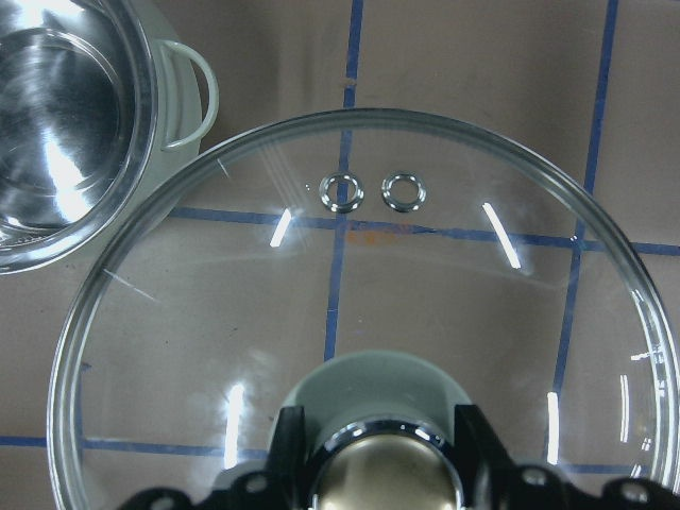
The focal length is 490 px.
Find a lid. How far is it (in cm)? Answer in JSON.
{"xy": [287, 262], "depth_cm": 46.9}
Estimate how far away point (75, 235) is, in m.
0.333
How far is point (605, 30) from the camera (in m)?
0.453
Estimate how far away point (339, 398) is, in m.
0.151
